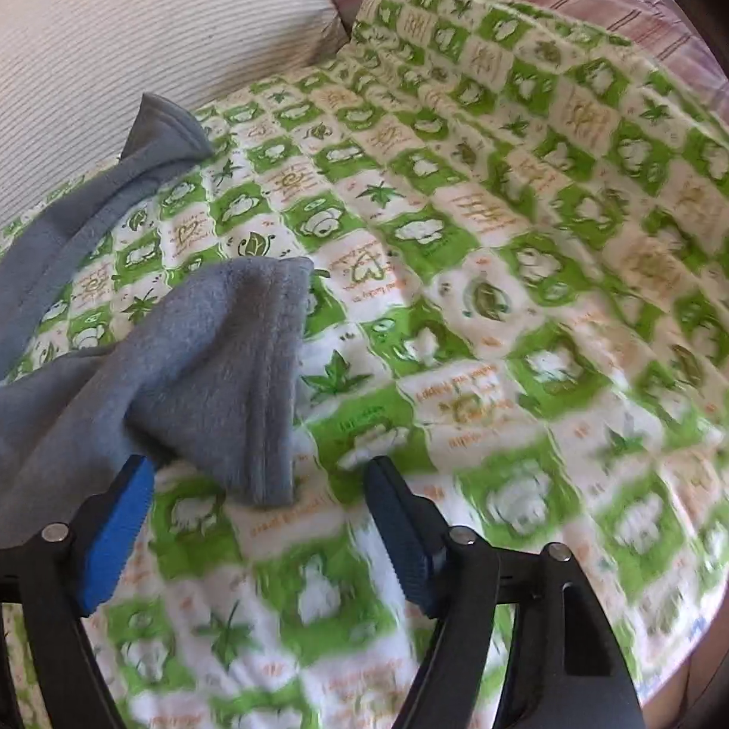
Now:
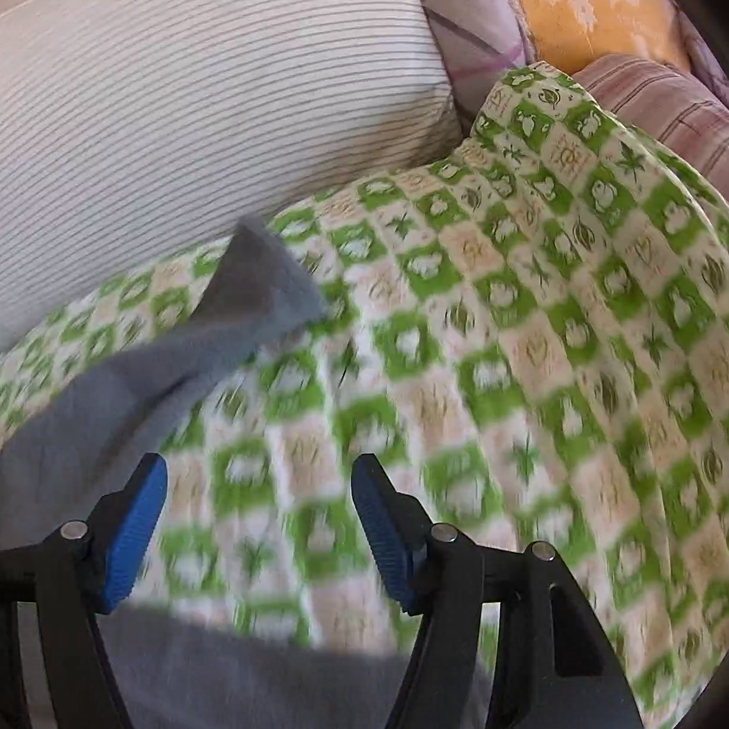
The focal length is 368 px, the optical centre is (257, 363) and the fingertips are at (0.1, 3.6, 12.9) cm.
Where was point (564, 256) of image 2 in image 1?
[415, 86]
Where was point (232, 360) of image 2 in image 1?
[138, 194]
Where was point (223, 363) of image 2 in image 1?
[132, 197]
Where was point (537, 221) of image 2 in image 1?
[393, 71]
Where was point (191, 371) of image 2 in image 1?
[104, 201]
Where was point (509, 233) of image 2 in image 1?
[367, 82]
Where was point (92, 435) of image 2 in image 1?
[28, 268]
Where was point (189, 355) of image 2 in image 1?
[105, 190]
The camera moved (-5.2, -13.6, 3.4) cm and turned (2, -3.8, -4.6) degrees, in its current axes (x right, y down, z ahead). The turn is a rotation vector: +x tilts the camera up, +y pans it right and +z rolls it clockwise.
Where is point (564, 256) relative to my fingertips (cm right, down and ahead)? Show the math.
Same point in image 1: (415, 86)
Lens distortion: too large to triangulate
Estimated depth ≈ 17.7 cm
Right of the camera ≈ 21.0 cm
Down from the camera ≈ -7.3 cm
From the fingertips = (right, down, depth) - fingertips = (21.0, -7.3, 17.7) - (0.1, 3.6, 12.9) = (20.9, -10.9, 4.8) cm
Between the fingers? no
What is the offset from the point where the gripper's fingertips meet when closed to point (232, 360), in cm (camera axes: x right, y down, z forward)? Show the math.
Same point in image 1: (138, 194)
Lens distortion: too large to triangulate
Estimated depth ≈ 24.1 cm
Right of the camera = (x - centre x) × depth / focal length = (232 - 257) × 24.1 / 368 = -1.6 cm
Down from the camera = (y - centre y) × depth / focal length = (360 - 363) × 24.1 / 368 = -0.2 cm
From the fingertips = (right, down, depth) - fingertips = (-1.6, -0.2, 24.1) - (0.1, 3.6, 12.9) = (-1.7, -3.8, 11.2) cm
Between the fingers? no
